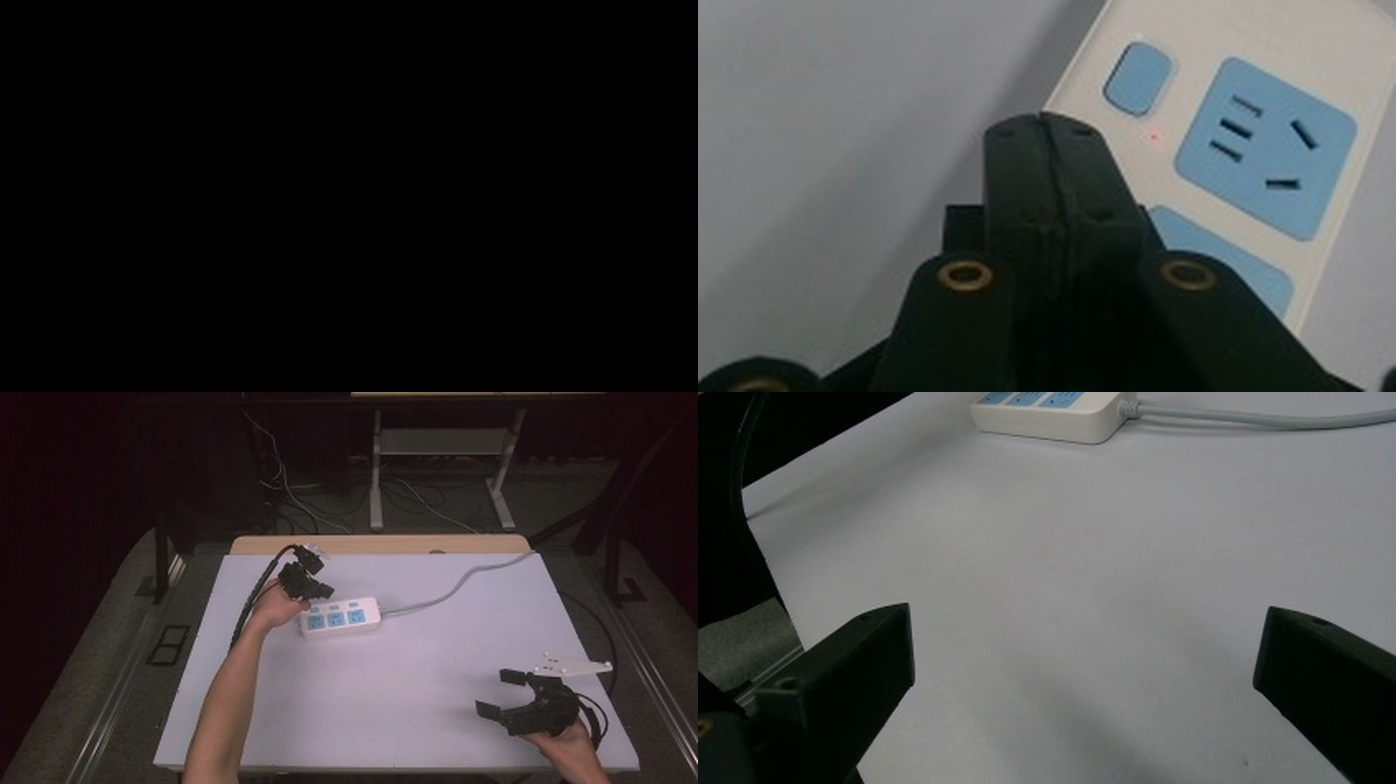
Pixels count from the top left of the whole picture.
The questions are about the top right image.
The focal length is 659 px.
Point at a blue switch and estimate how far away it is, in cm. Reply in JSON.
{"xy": [1140, 76], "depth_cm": 15.4}
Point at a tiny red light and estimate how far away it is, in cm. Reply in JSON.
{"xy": [1153, 136], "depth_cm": 14.9}
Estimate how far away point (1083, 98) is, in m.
0.152
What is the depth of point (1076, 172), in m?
0.090
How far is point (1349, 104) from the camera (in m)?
0.154
